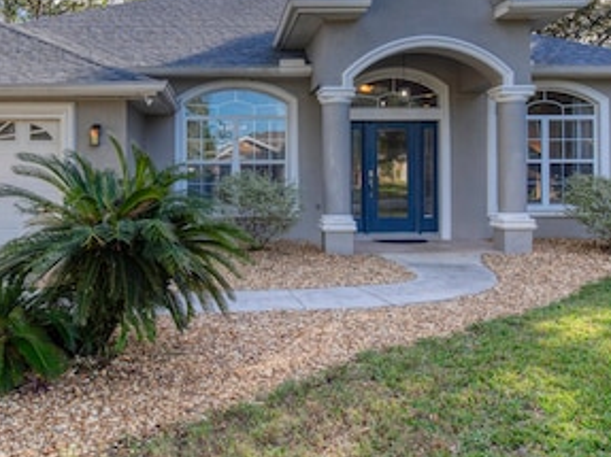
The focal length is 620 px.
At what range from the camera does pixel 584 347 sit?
5655 millimetres

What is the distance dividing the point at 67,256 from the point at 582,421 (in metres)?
3.41

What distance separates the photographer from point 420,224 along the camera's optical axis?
12.5 meters

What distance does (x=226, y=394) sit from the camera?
176 inches

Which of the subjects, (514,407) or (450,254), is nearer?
(514,407)

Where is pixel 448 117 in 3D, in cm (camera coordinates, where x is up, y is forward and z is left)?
(220, 1224, -272)

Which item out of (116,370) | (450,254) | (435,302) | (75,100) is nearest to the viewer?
(116,370)

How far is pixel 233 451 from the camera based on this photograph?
3564mm

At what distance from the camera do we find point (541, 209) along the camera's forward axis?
41.3 feet

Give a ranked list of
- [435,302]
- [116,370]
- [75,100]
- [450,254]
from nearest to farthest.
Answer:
[116,370] → [435,302] → [75,100] → [450,254]

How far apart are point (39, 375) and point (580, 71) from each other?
10.9m

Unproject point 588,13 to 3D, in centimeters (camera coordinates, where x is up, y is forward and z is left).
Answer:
(726, 2109, -935)

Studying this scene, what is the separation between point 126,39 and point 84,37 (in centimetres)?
94

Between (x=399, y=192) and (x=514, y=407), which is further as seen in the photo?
(x=399, y=192)

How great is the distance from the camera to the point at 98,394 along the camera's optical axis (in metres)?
4.33

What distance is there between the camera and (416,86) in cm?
1229

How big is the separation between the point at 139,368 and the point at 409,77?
355 inches

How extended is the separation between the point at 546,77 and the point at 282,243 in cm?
593

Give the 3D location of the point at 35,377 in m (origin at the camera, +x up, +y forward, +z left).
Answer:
(-1.06, 4.43, 1.95)

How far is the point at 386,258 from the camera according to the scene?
10092 millimetres

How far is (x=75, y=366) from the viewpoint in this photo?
4701mm

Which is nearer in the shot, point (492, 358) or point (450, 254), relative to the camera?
point (492, 358)

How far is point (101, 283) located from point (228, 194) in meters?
5.99
